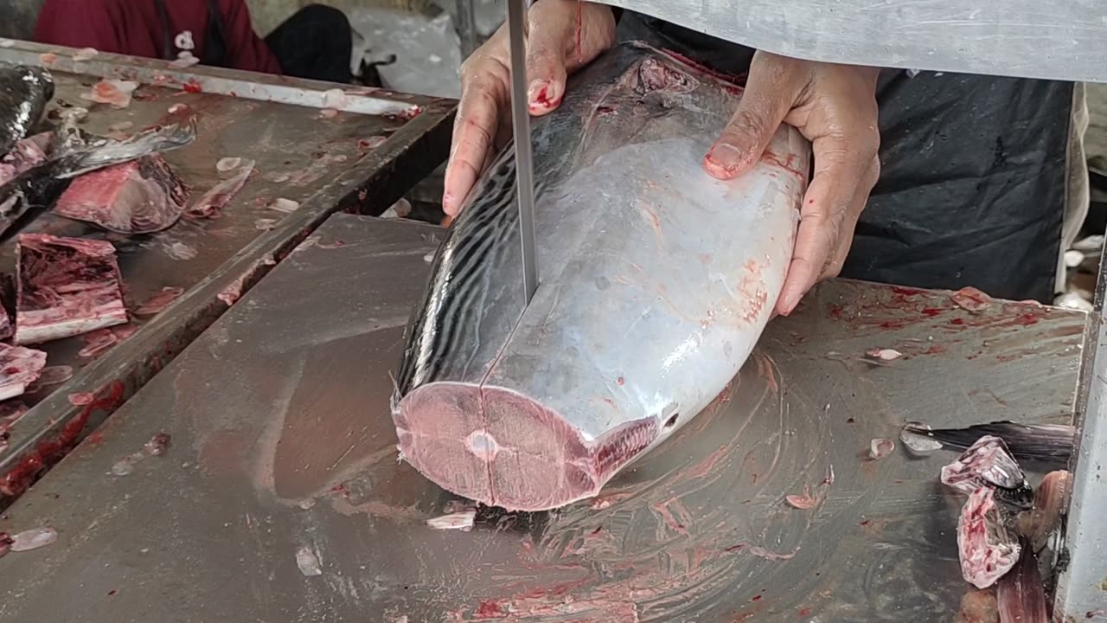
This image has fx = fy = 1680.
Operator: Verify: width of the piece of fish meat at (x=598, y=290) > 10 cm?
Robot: yes
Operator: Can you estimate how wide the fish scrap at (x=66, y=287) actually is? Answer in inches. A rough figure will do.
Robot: 3 in
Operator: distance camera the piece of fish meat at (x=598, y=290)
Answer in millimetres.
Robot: 1005 mm
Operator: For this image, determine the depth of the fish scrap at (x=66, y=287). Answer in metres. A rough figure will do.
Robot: 1.24 m
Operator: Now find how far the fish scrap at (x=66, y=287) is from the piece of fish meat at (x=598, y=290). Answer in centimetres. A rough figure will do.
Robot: 45 cm
